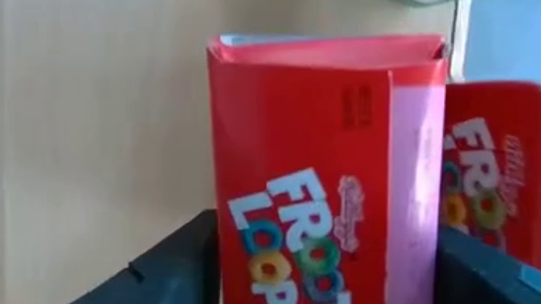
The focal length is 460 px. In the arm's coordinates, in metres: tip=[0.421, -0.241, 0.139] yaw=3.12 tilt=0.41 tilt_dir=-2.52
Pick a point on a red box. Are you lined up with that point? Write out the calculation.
Red box: at (307, 206)
Spot straight below the gripper: (317, 227)
Offset right in the picture ≈ -0.016 m
Offset up in the picture ≈ 0.014 m
Picture right, in the arm's axes = (cos(yaw), sin(yaw)) = (cos(3.12), sin(3.12)) = (-1.000, 0.022)
Picture up, in the arm's axes = (-sin(yaw), cos(yaw)) = (-0.022, -1.000)
Move = offset right * picture right + offset up * picture up = -0.016 * (-1.000, 0.022) + 0.014 * (-0.022, -1.000) = (0.016, -0.014) m
New position = tip + move = (0.421, -0.241) + (0.016, -0.014) = (0.437, -0.255) m
Distance to move = sqrt(0.016^2 + (-0.014)^2) = 0.021 m
Lined up (within 0.02 m)? 0.021 >= 0.02, so no
